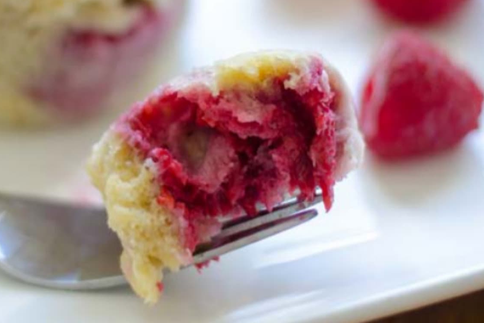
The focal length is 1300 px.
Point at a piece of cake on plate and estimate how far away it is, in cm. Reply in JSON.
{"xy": [220, 155], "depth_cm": 21.2}
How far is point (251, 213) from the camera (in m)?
0.216
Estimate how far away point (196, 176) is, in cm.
21.2
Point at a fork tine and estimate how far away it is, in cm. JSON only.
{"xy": [250, 234], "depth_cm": 21.7}
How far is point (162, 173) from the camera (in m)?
0.211
